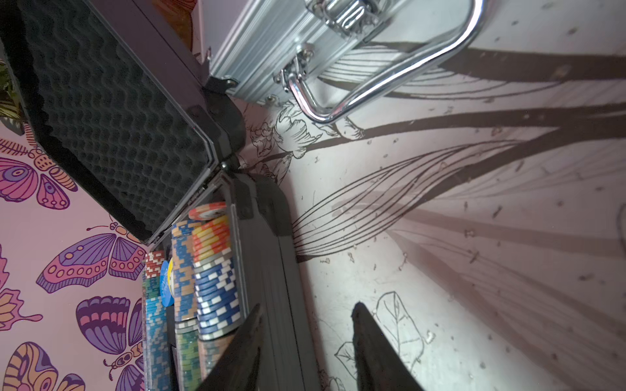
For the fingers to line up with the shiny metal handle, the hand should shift fifty-eight millimetres to the right.
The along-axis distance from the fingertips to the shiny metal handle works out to fifty-eight millimetres.
